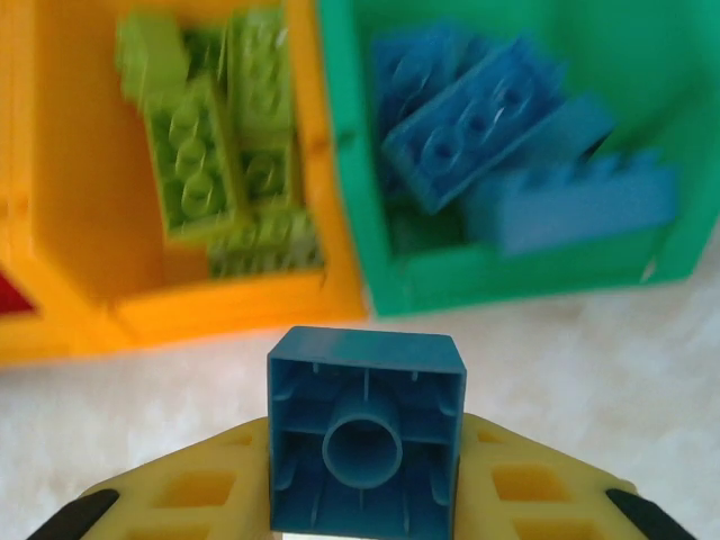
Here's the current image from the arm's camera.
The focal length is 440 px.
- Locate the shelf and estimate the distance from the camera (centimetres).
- Not in this picture
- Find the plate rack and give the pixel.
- Not in frame
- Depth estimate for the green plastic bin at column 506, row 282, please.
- 16.6 cm
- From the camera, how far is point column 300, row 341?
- 8.2 cm
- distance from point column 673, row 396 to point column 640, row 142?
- 10.7 cm
